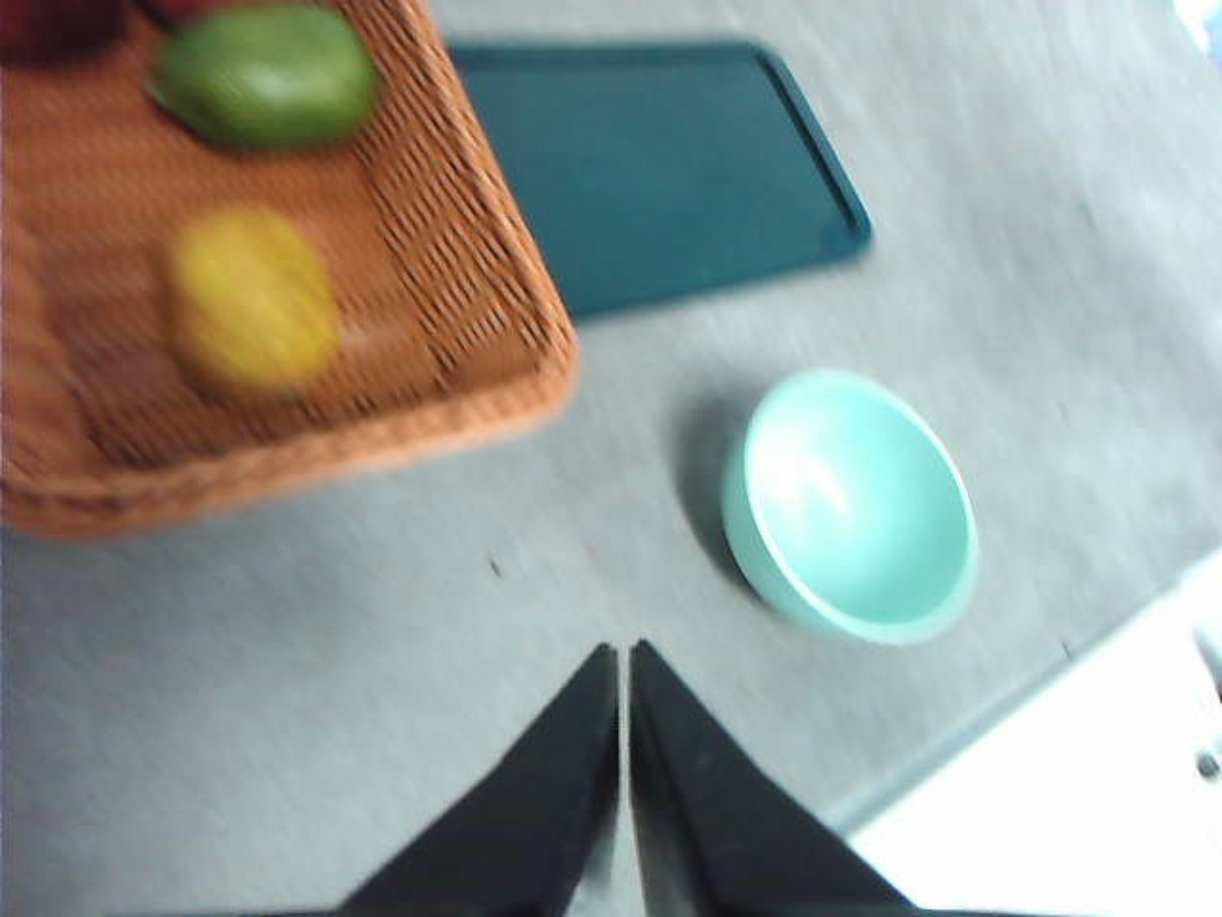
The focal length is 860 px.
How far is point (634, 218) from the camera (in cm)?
45.1
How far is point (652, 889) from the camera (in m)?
0.10
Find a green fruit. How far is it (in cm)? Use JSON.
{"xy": [264, 79], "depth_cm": 32.3}
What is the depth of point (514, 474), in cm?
36.9
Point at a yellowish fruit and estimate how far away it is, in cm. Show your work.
Pixel: (251, 298)
Edges: (221, 210), (278, 400)
Size in pixels = √((278 − 221)² + (400 − 210)²) = 198 px
Actual size ≈ 6.5 cm
Depth = focal length × actual size / size in pixels = 860 × 6.5 / 198 = 28.2 cm
